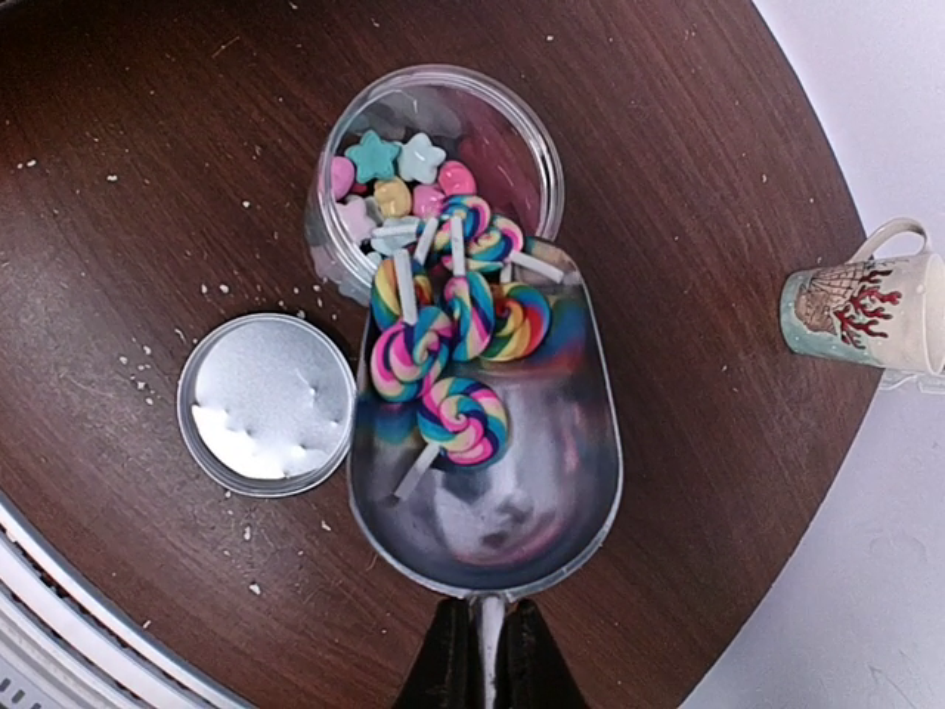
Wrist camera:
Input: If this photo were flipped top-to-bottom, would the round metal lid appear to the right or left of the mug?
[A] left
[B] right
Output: [A]
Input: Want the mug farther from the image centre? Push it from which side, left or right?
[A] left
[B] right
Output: [A]
